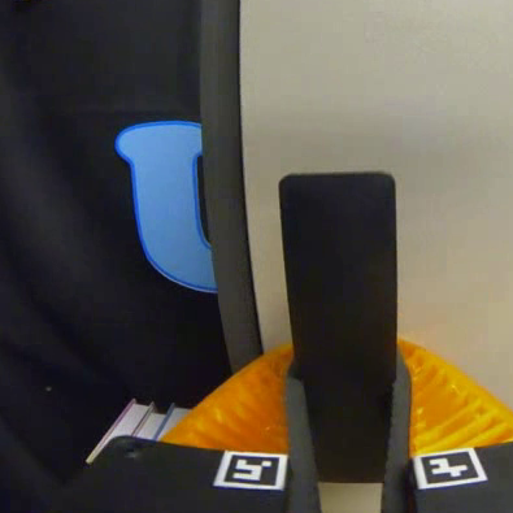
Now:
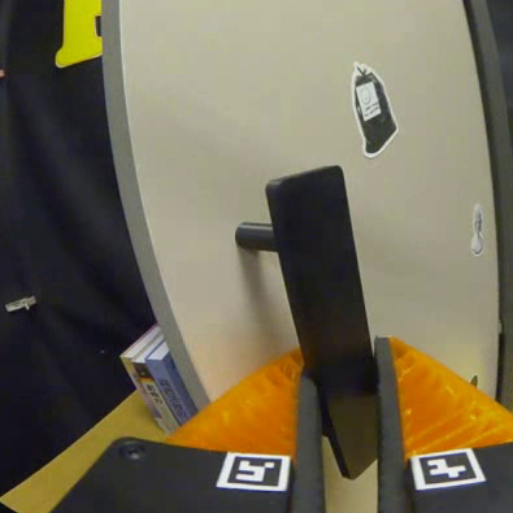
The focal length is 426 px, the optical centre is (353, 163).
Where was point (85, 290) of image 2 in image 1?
[21, 308]
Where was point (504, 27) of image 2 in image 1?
out of view
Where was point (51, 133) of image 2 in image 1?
out of view
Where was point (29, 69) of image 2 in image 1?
out of view
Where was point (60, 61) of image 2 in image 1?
out of view
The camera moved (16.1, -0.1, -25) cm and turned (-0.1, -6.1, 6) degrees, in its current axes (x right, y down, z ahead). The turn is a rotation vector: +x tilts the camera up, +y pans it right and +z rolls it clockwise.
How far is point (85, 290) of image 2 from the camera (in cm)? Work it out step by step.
Same point in image 1: (21, 308)
Lens distortion: too large to triangulate
Estimated depth ≈ 86.5 cm
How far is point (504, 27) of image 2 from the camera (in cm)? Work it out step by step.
Same point in image 1: out of view, so can't triangulate
Estimated depth ≈ 89.9 cm
